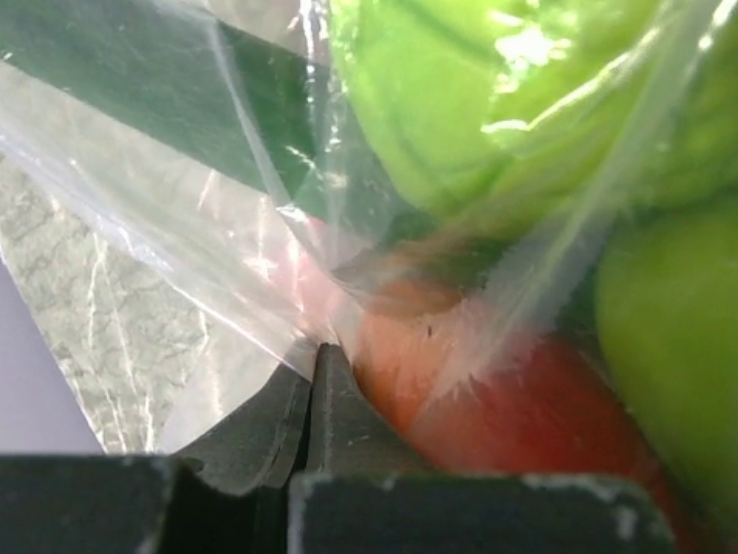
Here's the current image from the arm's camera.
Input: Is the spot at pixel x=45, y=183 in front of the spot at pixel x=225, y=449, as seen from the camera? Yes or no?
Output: no
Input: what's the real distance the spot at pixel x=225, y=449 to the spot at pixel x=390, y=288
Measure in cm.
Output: Straight line: 7.2 centimetres.
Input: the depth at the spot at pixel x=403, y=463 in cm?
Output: About 7.9 centimetres.
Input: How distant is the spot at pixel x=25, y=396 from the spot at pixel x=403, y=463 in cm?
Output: Looks like 30.5 centimetres.
